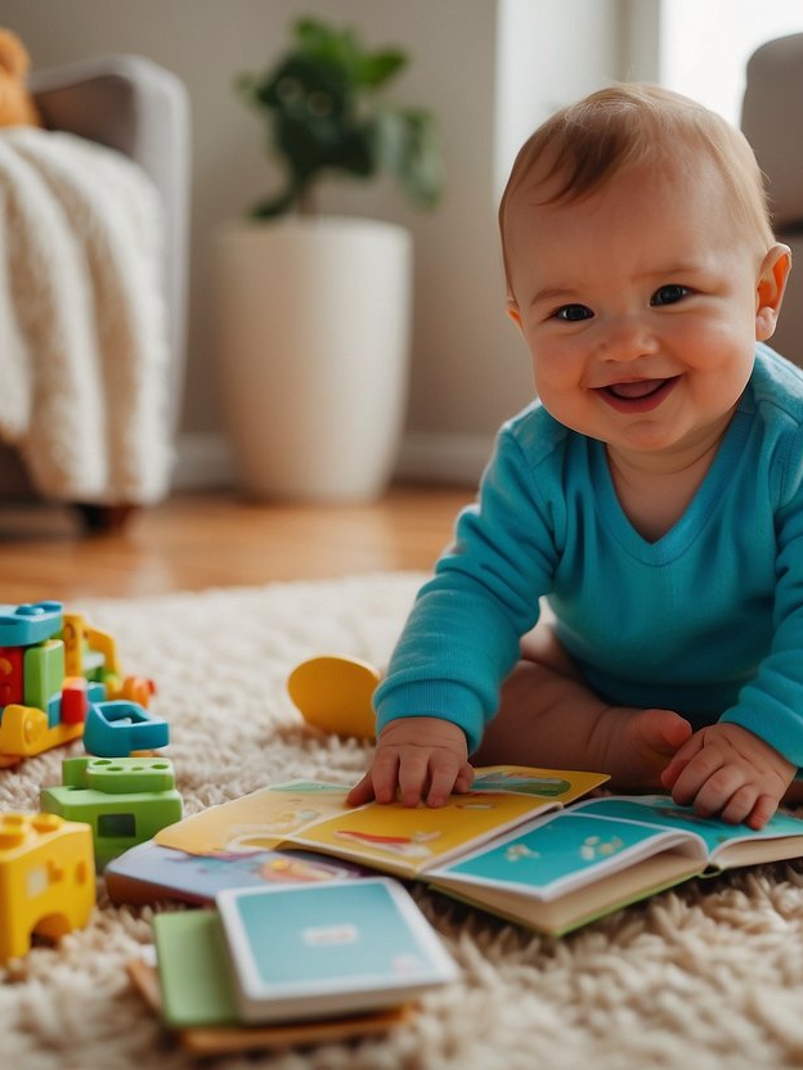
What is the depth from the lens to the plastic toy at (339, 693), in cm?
88.5
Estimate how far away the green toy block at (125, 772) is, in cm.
65.9
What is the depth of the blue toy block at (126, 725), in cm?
74.2
